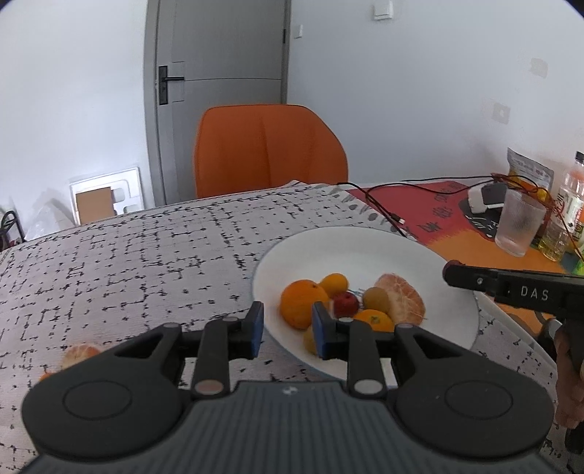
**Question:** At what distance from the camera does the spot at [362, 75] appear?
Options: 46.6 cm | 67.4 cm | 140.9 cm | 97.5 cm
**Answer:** 97.5 cm

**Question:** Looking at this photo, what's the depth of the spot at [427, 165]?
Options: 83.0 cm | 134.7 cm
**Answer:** 83.0 cm

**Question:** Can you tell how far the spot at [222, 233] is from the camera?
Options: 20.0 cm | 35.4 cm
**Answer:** 35.4 cm

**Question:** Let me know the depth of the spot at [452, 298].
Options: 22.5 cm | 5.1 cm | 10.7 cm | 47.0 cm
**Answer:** 22.5 cm

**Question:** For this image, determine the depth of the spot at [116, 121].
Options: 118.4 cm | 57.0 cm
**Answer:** 118.4 cm

